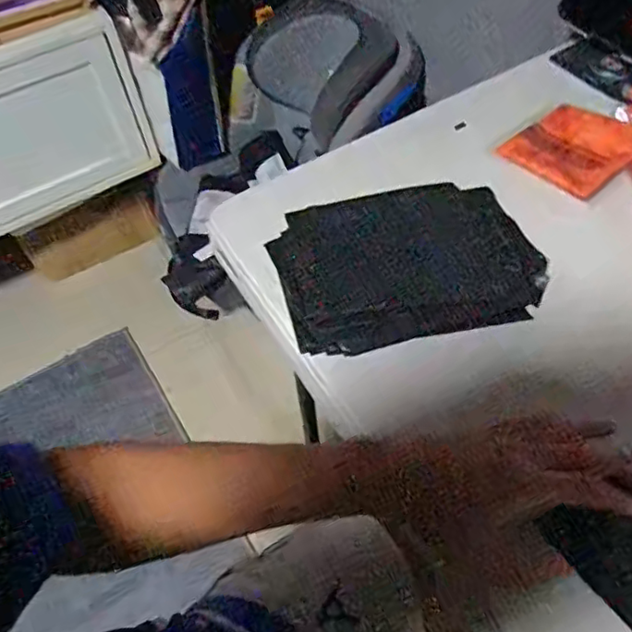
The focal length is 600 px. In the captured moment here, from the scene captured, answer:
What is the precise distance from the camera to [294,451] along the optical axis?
461 mm

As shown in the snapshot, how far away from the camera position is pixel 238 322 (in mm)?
1483

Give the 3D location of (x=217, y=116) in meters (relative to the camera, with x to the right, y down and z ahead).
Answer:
(-0.223, -0.452, 1.366)

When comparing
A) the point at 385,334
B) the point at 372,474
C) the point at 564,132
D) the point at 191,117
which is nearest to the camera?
the point at 372,474

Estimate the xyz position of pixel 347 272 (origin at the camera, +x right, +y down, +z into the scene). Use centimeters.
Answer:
(3.1, -4.2, 58.2)

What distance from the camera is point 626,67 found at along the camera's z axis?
739mm

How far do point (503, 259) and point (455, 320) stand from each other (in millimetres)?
83

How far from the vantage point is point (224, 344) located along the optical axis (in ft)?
5.024

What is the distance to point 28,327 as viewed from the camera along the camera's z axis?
5.373ft

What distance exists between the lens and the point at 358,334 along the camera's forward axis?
560mm

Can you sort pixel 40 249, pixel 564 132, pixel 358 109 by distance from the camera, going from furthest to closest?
pixel 40 249 > pixel 358 109 > pixel 564 132

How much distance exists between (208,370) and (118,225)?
43.2 cm

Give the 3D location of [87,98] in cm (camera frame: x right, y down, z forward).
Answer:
(-46.9, -44.6, 123.4)

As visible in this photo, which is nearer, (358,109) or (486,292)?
(486,292)

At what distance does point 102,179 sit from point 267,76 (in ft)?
1.433

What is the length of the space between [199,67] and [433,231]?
871mm

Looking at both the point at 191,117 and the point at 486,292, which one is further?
the point at 191,117

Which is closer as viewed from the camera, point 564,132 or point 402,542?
point 402,542

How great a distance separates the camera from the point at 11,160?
1251 mm

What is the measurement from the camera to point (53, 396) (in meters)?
1.381

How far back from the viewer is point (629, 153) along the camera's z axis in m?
0.641

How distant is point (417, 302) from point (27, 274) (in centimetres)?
133.1

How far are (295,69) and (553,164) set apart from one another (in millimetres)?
770
